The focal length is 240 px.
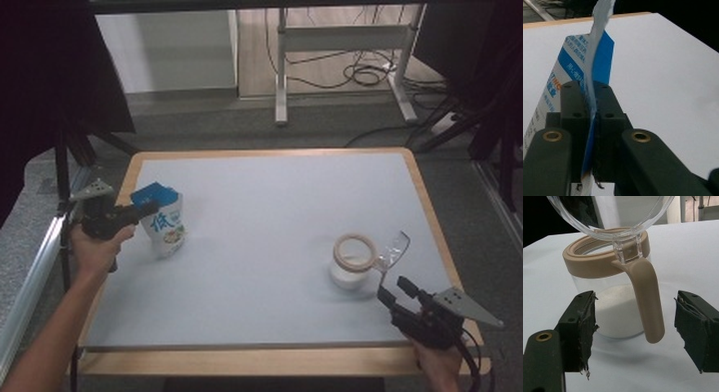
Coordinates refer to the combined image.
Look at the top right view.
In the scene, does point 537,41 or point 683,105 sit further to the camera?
point 683,105

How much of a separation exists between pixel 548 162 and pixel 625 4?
1.749 meters

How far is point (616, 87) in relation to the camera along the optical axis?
1.235ft

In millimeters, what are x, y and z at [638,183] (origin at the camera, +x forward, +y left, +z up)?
(64, -4, -23)

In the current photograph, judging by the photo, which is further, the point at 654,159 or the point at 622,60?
the point at 622,60

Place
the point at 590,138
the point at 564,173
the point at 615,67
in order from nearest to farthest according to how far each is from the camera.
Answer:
the point at 564,173
the point at 590,138
the point at 615,67

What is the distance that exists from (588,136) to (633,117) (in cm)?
26.0

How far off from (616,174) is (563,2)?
229.4cm

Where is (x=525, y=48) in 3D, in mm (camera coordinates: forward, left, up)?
(355, 150, 79)

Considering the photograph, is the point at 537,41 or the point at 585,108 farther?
the point at 537,41

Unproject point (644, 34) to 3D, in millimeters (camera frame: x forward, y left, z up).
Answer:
(567, -49, 144)

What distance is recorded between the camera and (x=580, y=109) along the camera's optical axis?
0.291ft

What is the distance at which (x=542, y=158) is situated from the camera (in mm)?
62

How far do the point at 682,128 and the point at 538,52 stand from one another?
246 mm

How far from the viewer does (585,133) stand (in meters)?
0.084

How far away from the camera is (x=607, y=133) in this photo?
0.084 metres

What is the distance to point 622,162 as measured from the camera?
0.251ft

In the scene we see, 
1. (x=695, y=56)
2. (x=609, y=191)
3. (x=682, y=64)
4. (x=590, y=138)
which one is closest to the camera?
(x=590, y=138)

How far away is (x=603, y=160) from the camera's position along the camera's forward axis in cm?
8.5

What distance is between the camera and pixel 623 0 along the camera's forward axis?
165.1 centimetres

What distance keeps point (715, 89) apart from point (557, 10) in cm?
185.5

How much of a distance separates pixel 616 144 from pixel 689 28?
1598 mm

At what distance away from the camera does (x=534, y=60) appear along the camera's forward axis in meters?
0.343
